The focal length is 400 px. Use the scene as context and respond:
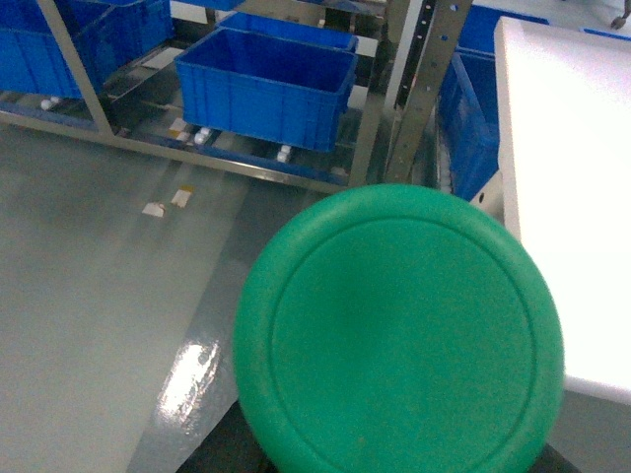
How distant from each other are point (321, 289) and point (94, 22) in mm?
1345

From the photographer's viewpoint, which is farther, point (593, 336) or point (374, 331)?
point (593, 336)

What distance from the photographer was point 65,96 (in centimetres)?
109.7

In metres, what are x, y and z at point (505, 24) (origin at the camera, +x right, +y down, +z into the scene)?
(0.259, -0.312, 0.555)

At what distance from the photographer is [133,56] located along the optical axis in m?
1.33

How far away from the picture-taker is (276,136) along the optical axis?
106.3 centimetres

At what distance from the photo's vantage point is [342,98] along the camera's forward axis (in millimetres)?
985

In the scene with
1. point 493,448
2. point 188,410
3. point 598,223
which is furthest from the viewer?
point 188,410

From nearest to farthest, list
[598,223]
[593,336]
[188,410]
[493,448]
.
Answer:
[493,448] → [593,336] → [598,223] → [188,410]

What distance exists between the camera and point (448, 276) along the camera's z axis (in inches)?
2.62

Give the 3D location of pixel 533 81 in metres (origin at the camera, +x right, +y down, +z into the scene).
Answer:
(0.256, -0.198, 0.475)

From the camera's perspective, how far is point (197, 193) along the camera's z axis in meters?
1.30

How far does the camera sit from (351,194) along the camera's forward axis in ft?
0.23

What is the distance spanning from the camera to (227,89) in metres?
0.99

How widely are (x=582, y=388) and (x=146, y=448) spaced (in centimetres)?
88.7

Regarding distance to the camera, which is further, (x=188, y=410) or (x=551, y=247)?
(x=188, y=410)

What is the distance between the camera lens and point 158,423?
2.935 feet

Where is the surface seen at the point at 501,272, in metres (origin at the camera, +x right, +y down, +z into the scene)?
(0.029, 0.004, 0.065)

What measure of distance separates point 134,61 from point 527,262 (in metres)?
1.58

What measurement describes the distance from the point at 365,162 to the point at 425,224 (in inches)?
34.36

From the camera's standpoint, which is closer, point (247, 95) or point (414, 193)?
point (414, 193)

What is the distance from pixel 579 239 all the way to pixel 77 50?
992 millimetres

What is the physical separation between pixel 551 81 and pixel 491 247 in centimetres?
52.6
